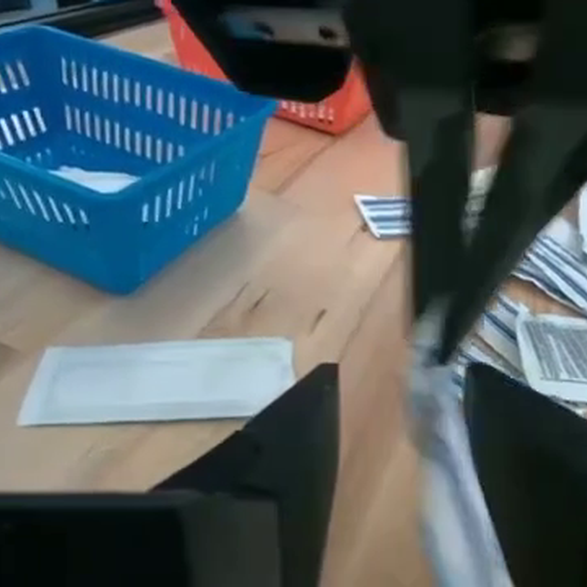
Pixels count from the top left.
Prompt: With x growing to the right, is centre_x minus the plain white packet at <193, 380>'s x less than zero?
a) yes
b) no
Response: b) no

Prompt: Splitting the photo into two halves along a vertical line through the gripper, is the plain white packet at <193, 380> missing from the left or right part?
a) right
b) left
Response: a) right

